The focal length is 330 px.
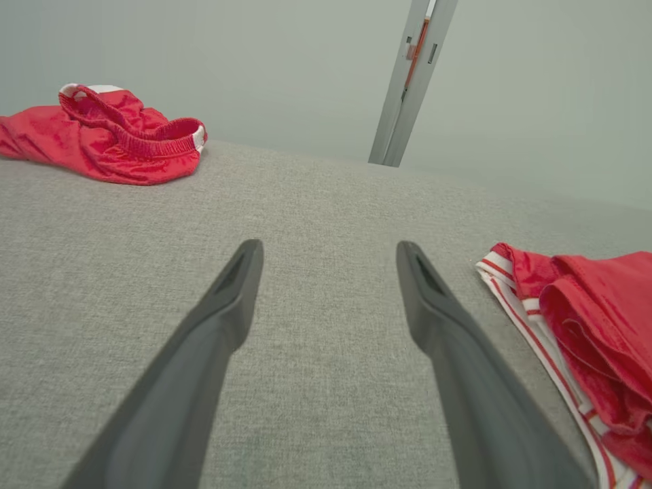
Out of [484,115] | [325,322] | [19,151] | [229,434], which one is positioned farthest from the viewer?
[484,115]

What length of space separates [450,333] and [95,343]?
18.3cm

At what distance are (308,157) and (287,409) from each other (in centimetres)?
31.6

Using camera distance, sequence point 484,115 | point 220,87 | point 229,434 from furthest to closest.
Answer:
point 484,115 > point 220,87 > point 229,434

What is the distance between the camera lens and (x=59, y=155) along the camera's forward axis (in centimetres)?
28.8

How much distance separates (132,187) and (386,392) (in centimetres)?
26.1

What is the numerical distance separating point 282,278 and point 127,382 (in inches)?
4.21

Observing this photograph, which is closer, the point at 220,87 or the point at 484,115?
the point at 220,87

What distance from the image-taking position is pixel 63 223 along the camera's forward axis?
23.6cm

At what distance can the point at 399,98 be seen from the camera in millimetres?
664

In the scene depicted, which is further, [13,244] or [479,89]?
[479,89]

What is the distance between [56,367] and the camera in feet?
0.53

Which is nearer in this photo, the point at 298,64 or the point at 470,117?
the point at 298,64

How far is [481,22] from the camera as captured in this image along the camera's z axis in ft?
1.92

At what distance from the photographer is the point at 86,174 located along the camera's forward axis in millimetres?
283

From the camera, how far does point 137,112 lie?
0.35 m

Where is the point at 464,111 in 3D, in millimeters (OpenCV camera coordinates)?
(289, -278, 684)

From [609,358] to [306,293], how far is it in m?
0.19

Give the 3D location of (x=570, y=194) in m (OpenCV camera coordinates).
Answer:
(0.607, -0.124, 0.815)

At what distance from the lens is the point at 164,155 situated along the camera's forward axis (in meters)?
0.31

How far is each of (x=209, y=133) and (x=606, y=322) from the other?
70.3cm

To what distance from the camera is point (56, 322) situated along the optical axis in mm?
177

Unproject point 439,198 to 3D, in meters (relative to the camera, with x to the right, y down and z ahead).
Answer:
(0.130, -0.053, 0.377)
